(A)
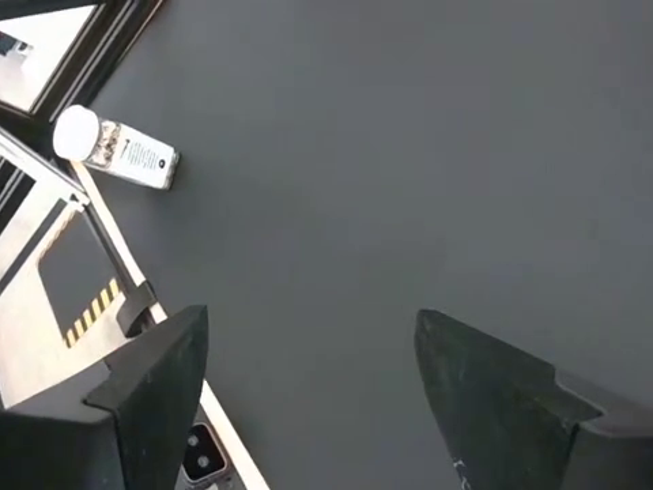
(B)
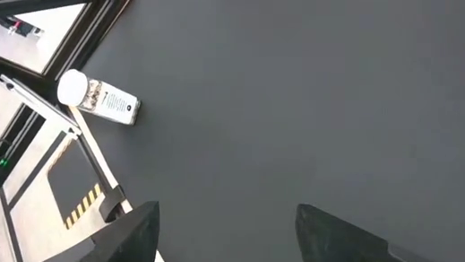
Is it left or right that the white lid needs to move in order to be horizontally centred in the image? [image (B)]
Right.
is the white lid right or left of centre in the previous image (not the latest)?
Left.
